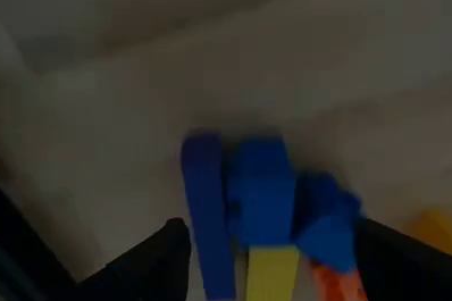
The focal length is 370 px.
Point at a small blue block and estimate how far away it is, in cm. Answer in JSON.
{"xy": [326, 206], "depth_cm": 14.7}
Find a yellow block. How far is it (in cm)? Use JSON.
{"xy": [274, 261], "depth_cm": 17.3}
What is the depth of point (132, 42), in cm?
13.4
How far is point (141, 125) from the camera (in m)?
0.152
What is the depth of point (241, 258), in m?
0.192
